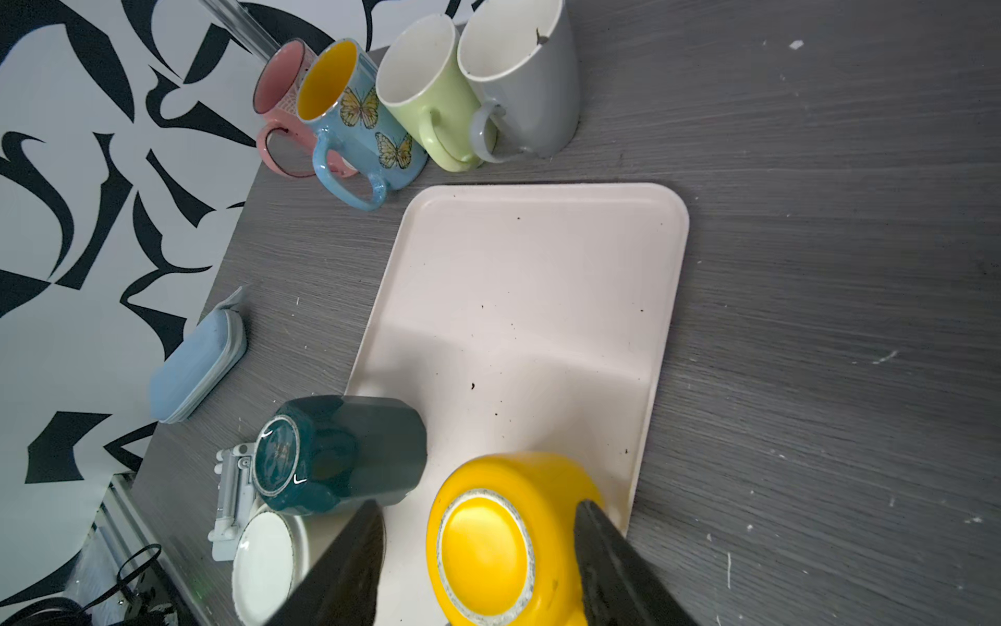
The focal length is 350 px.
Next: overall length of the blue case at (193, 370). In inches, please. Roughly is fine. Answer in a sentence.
The longest measurement of the blue case at (193, 370) is around 7 inches.

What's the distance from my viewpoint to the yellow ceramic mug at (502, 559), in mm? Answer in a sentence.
The yellow ceramic mug at (502, 559) appears at a camera distance of 158 millimetres.

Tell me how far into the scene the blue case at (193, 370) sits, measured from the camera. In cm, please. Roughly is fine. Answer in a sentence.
The blue case at (193, 370) appears at a camera distance of 46 centimetres.

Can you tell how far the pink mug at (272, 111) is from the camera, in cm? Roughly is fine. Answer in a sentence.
From where the picture was taken, the pink mug at (272, 111) is about 37 centimetres away.

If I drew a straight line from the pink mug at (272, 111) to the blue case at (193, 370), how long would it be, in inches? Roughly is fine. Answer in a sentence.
The pink mug at (272, 111) and the blue case at (193, 370) sit about 13 inches from each other.

